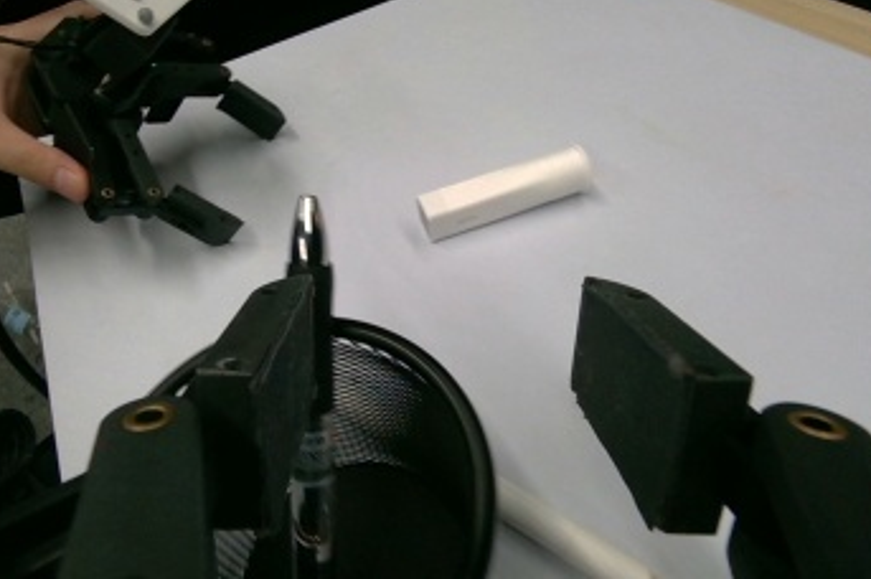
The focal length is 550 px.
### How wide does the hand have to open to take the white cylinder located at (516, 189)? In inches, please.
~0.9 inches.

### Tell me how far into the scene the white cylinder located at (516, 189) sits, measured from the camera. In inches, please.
~11.0 inches.

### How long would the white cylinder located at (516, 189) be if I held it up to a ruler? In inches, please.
~3.5 inches.

